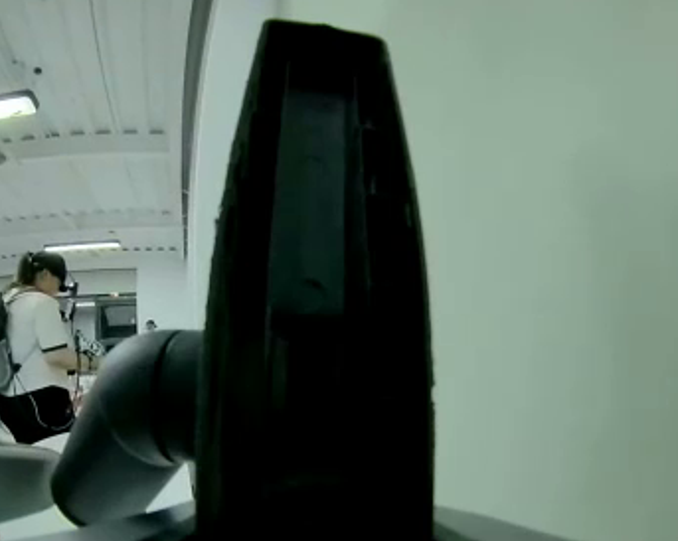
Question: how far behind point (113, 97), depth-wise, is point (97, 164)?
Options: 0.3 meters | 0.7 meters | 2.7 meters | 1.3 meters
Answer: 0.7 meters

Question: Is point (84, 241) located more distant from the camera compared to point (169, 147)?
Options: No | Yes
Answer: Yes

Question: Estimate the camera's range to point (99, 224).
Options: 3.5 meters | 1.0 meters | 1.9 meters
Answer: 3.5 meters

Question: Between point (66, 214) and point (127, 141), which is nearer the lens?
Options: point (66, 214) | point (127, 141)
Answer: point (127, 141)

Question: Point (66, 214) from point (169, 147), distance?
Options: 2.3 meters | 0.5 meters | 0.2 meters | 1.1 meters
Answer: 2.3 meters

